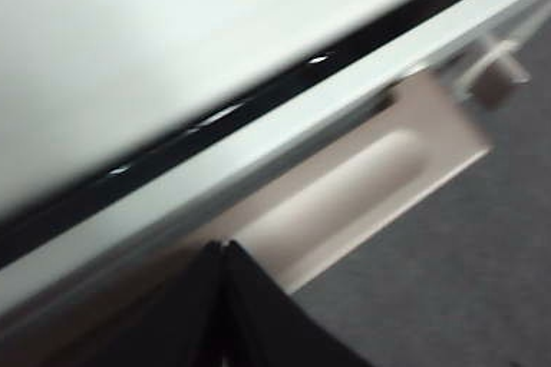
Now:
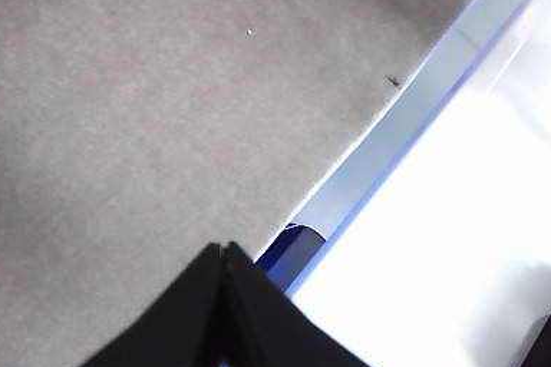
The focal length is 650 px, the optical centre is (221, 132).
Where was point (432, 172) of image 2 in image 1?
out of view
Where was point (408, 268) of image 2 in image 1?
out of view
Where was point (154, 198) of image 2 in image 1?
out of view
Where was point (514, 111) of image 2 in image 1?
out of view
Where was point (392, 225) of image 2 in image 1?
out of view
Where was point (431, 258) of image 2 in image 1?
out of view
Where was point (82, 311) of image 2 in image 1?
out of view
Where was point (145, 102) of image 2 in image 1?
out of view
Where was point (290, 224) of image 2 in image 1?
out of view
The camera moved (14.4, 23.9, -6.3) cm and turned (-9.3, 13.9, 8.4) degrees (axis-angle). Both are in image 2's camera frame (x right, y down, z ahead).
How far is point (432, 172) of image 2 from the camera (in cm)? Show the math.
Match in image 1: out of view, so can't triangulate
Depth ~ 40.8 cm
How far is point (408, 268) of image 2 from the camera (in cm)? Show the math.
Match in image 1: out of view, so can't triangulate
Depth ~ 38.0 cm
